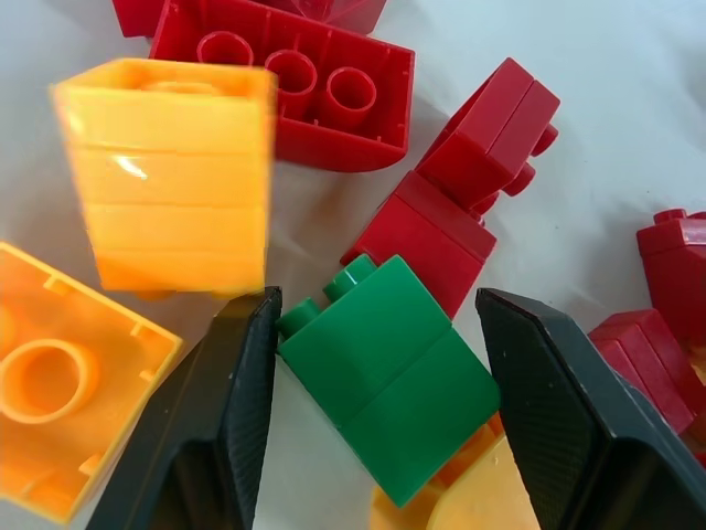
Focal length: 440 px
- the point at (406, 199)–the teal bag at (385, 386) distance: no teal bag in this image
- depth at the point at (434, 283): 4.2 in
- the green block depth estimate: 3.4 in
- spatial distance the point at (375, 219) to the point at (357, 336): 1.3 in
